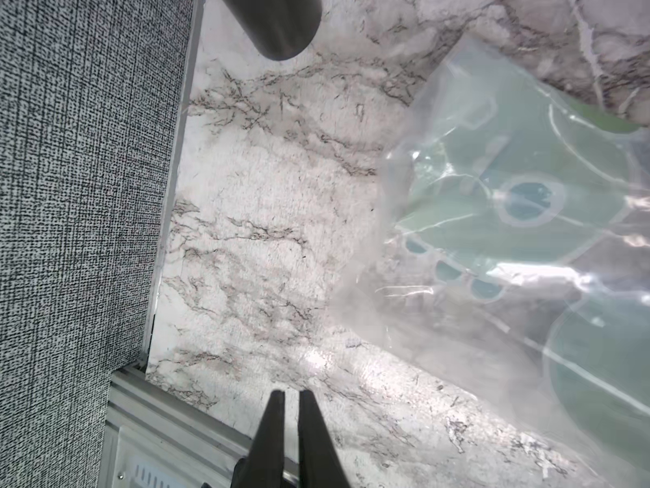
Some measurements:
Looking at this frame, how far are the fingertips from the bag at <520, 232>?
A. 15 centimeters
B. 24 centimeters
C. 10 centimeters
B. 24 centimeters
